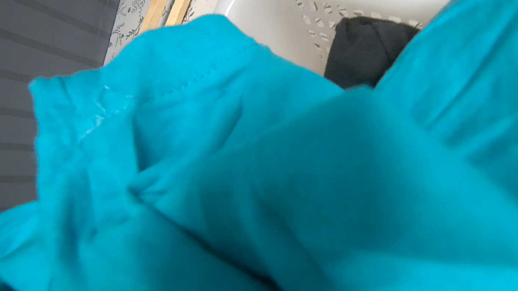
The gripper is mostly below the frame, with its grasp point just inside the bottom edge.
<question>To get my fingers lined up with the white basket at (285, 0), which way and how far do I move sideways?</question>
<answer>0.6 centimetres left</answer>
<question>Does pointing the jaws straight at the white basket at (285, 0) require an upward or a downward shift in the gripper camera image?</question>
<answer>Up</answer>
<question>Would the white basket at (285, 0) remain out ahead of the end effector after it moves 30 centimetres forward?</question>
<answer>Nope</answer>
